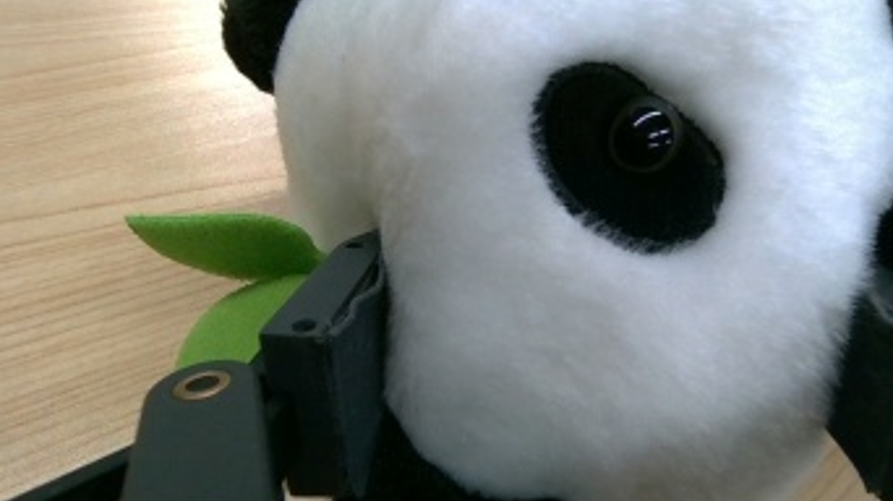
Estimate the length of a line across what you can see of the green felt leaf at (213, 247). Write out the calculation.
Real size ≈ 3.5 cm
Opposite edges: (150, 247), (314, 247)
Size in the image = 314 − 150 = 164 px
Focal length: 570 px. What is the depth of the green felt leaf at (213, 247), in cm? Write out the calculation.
Depth = focal length × real size / size in the image = 570 × 3.5 / 164 = 12.2 cm
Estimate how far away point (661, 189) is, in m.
0.072
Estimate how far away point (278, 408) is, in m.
0.068
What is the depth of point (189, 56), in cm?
18.8
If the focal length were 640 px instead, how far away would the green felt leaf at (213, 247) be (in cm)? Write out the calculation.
Depth = focal length × real size / size in the image = 640 × 3.5 / 164 = 13.7 cm
